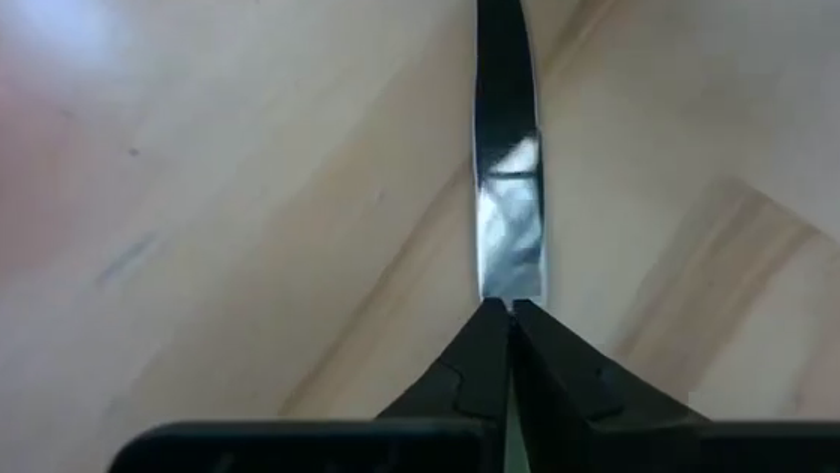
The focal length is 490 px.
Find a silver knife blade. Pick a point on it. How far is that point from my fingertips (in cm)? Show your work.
Where the fingertips would meet: pixel (509, 319), depth ≈ 11.0 cm
Silver knife blade: pixel (504, 185), depth ≈ 12.7 cm
Forward = object depth - fingertip depth = 12.7 - 11.0 = 1.7 cm
Right of the fingertips ≈ 0.0 cm
Down from the fingertips ≈ -3.2 cm
Distance = sqrt(forward^2 + right^2 + down^2) = sqrt(1.7^2 + 0.0^2 + (-3.2)^2) = 3.6 cm
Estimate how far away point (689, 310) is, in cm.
12.5
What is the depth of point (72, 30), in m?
0.133
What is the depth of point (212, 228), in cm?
12.2
